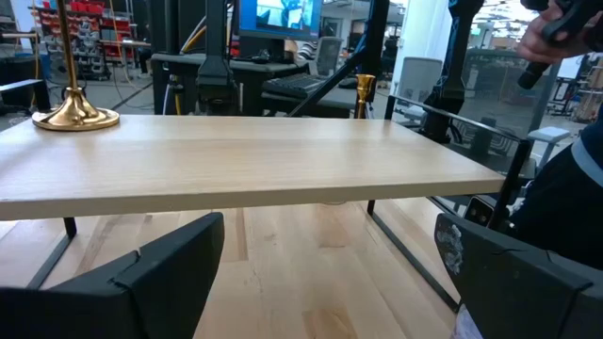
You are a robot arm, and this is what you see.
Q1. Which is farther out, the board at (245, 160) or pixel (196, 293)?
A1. My answer is the board at (245, 160).

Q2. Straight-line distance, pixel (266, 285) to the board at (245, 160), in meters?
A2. That's roughly 0.149 m.

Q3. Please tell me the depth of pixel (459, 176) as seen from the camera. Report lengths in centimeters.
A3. Estimated at 24.9 cm.

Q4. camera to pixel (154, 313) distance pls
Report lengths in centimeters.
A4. The depth is 6.7 cm.

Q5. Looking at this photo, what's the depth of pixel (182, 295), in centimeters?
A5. It's 7.8 cm away.

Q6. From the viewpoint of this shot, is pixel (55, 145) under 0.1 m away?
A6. No.

